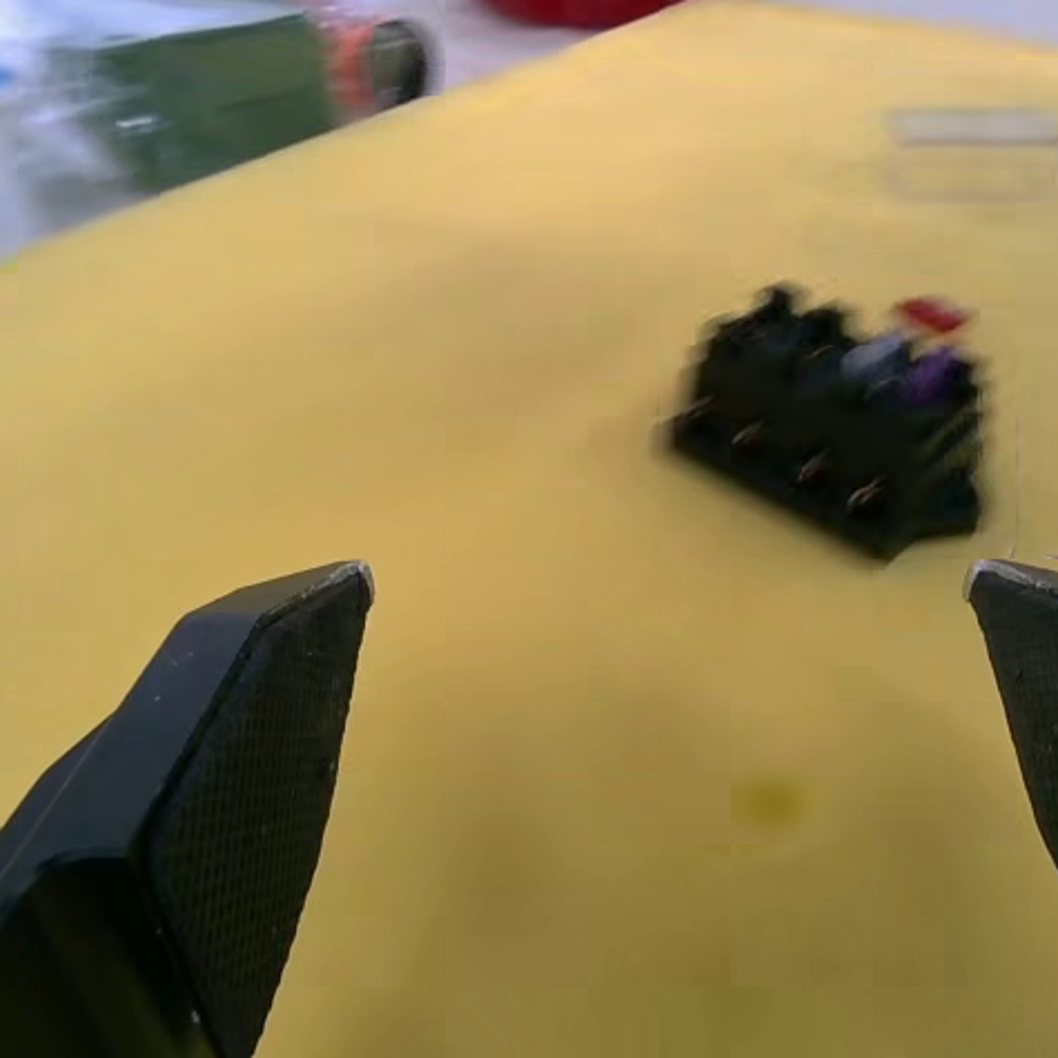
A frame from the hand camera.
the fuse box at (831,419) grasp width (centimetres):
4.2
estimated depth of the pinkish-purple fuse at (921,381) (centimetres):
18.5
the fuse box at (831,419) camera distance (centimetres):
18.8
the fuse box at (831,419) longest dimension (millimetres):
68
